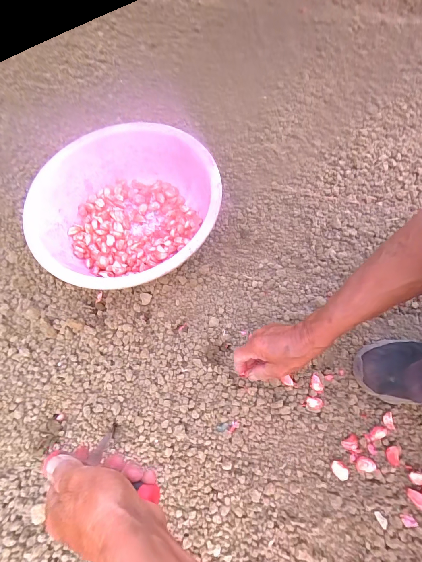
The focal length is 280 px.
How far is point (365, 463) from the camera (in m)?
0.444
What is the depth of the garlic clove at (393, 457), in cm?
45.6
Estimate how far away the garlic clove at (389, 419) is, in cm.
47.5
